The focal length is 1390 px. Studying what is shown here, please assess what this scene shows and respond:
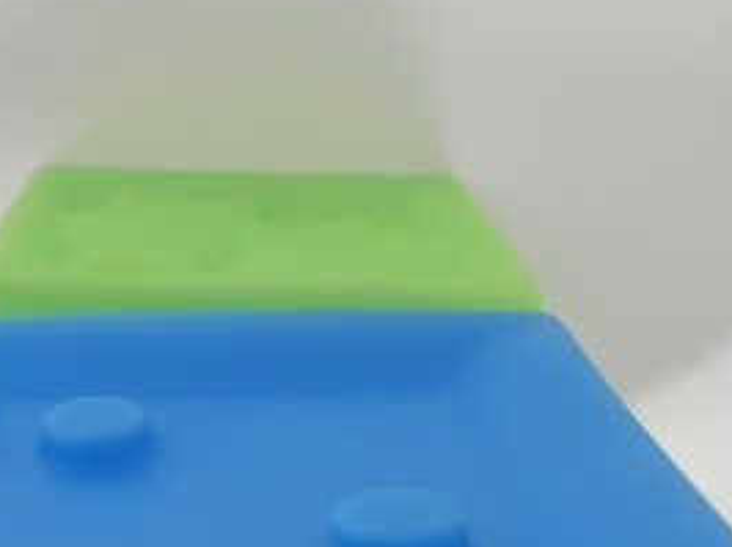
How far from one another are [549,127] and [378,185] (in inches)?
0.88

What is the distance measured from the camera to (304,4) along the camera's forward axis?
0.170 m

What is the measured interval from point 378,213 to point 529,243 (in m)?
0.025

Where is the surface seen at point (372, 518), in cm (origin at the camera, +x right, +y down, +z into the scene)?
(0.0, 1.4, 7.6)

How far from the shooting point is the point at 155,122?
0.173m

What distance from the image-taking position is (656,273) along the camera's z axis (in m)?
0.182

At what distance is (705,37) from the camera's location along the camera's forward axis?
0.572ft

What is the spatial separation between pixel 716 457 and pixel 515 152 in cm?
5.0

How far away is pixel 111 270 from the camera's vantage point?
0.435 feet

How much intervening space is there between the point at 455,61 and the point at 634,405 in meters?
0.051

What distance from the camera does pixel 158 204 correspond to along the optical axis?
0.525ft

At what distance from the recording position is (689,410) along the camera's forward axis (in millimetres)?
187

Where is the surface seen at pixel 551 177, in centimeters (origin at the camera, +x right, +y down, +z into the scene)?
(2.3, -1.2, 17.8)

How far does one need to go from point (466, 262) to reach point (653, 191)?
41 millimetres

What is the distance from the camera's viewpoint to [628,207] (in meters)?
0.179

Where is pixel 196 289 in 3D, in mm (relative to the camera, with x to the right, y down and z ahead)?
(-16, 2, 132)

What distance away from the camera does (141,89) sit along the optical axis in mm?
171
